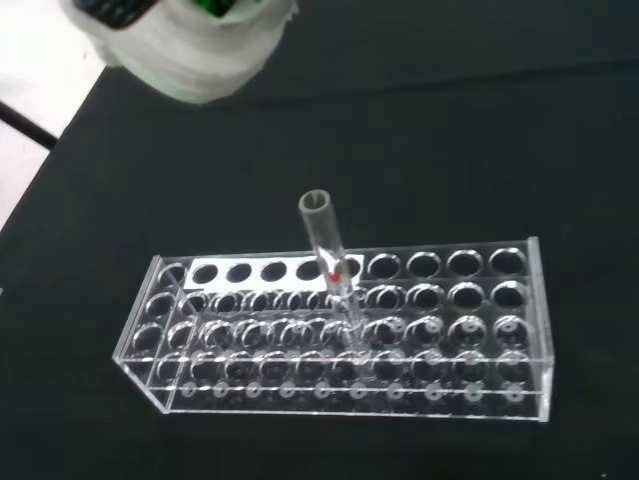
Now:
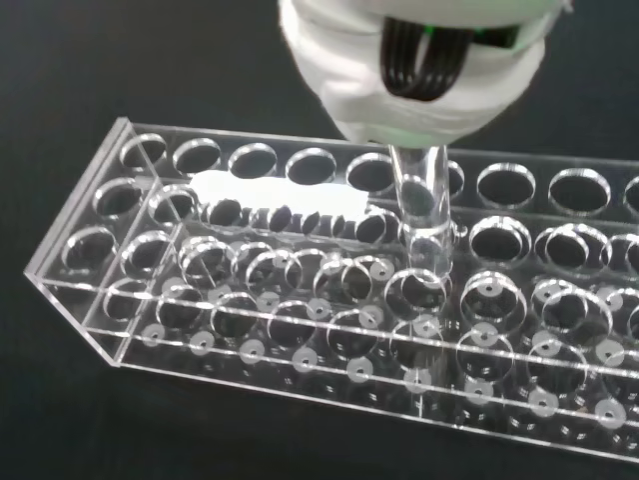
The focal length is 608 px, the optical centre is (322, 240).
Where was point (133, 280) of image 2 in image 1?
[172, 354]
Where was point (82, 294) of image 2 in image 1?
[145, 366]
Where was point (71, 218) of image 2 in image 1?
[134, 321]
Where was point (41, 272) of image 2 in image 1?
[122, 355]
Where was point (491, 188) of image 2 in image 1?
[377, 269]
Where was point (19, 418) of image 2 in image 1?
[110, 456]
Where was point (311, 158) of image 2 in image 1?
[273, 265]
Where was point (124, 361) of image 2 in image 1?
[172, 408]
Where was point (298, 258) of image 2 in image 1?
[274, 325]
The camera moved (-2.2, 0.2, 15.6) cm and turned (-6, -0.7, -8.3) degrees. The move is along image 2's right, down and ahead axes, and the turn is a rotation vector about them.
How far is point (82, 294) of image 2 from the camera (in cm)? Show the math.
Same point in image 1: (145, 366)
Lens distortion: small
Without the rotation = (145, 366) rotated by (6, 0.7, 8.3) degrees = (144, 275)
Shift in x = 144 - 82 = 62 px
Pixels from centre = 144 - 322 = -178 px
Depth = (focal length * move right - pixels from centre * move ahead) / shift = (608 * (-2.2) - (-178) * 15.6) / 62 = (-1337.6 - (-2776.8)) / 62 = 1439.2 / 62 = 23.2 cm
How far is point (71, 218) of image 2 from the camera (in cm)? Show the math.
Same point in image 1: (134, 321)
Lens distortion: small
Without the rotation = (134, 321) rotated by (6, 0.7, 8.3) degrees = (138, 230)
Shift in x = 138 - 71 = 67 px
Pixels from centre = 138 - 322 = -184 px
Depth = (focal length * move right - pixels from centre * move ahead) / shift = (608 * (-2.2) - (-184) * 15.6) / 67 = (-1337.6 - (-2870.4)) / 67 = 1532.8 / 67 = 22.9 cm
